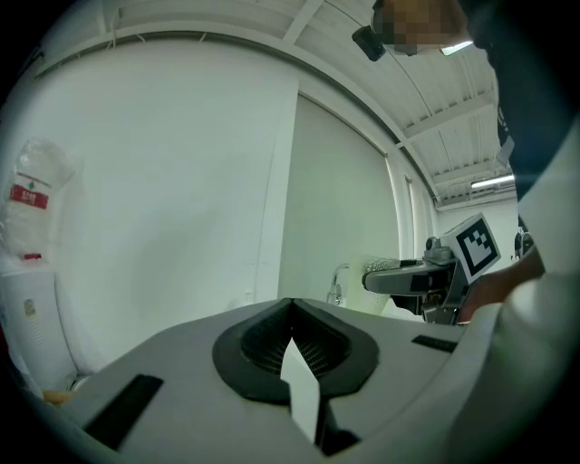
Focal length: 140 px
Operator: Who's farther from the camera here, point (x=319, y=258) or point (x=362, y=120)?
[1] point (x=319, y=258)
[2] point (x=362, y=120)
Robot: 2
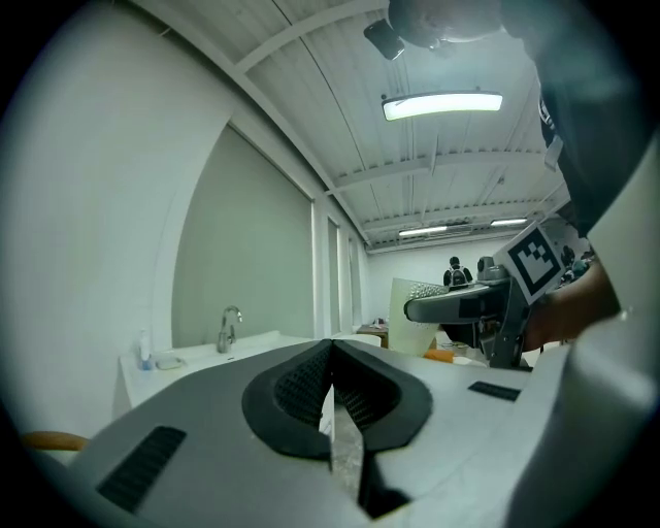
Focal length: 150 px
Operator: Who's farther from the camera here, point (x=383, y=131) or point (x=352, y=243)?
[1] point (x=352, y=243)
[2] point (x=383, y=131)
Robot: 1
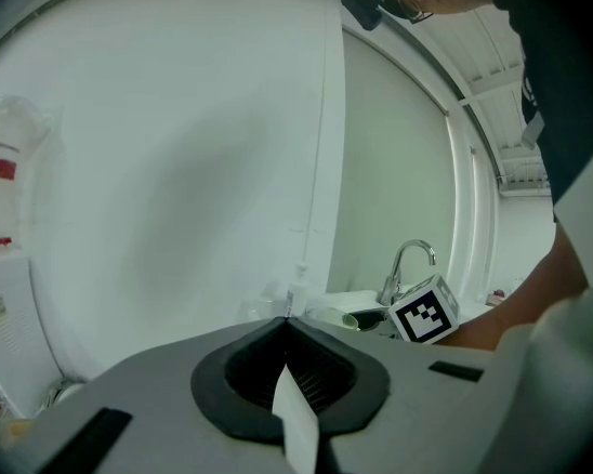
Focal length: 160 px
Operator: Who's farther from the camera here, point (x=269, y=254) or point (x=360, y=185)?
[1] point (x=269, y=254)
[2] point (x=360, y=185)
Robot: 2
